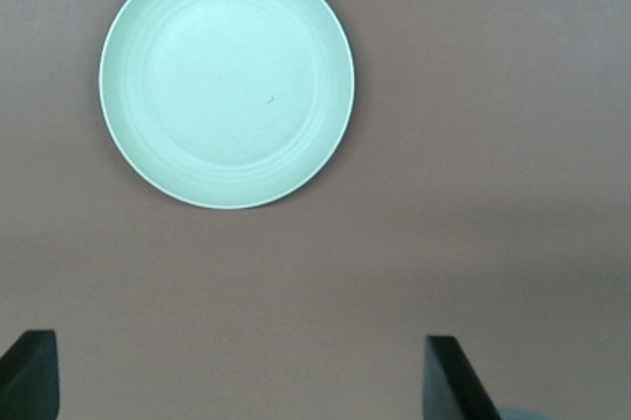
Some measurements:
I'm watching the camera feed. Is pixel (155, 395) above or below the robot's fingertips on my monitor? Below.
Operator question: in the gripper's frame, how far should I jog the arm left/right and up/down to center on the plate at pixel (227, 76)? Left: 3.9 centimetres, up: 5.2 centimetres.
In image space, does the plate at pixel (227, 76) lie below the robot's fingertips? No.
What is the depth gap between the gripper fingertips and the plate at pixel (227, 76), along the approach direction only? About 41.1 centimetres.
